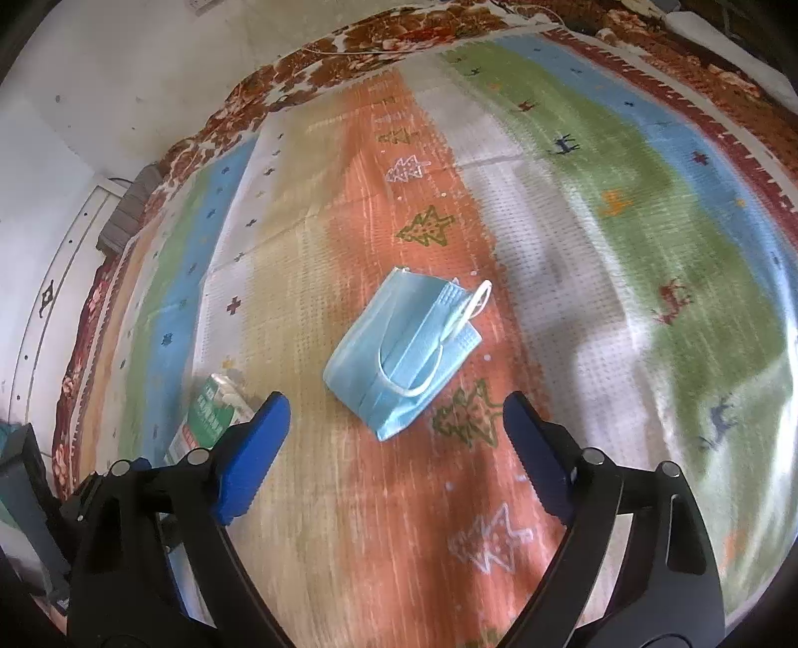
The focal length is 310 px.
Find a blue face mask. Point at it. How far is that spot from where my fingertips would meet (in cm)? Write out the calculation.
Where the fingertips would meet: pixel (398, 400), depth ≈ 12.9 cm
Blue face mask: pixel (414, 336), depth ≈ 15.5 cm
Ahead = object depth - fingertip depth = 15.5 - 12.9 = 2.6 cm
Right of the fingertips ≈ 0.8 cm
Down from the fingertips ≈ -2.6 cm
Straight-line distance = √(ahead² + right² + down²) = √(2.6² + 0.8² + (-2.6)²) = 3.8 cm
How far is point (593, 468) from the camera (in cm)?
6.1
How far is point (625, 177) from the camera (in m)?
0.17
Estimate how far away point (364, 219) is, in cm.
24.4
